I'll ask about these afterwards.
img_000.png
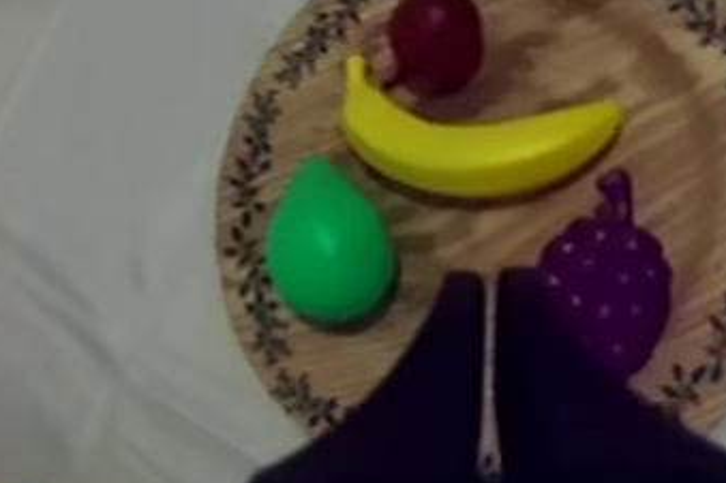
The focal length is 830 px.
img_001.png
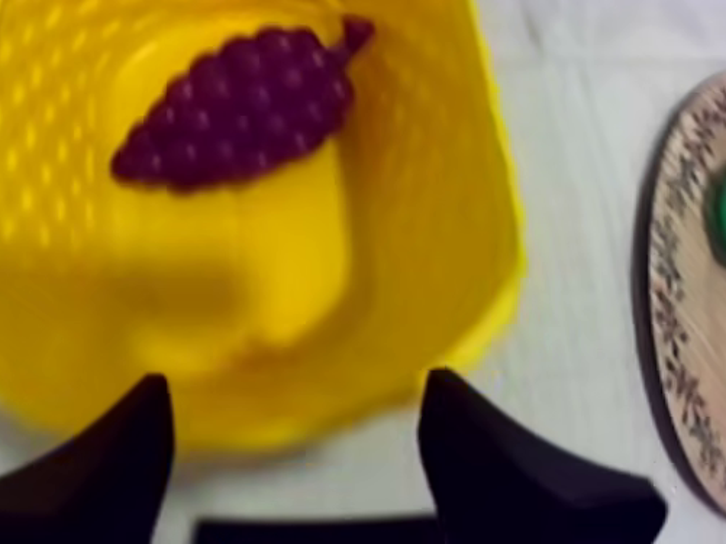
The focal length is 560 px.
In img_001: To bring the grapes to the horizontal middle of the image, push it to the right.
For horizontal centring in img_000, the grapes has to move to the left.
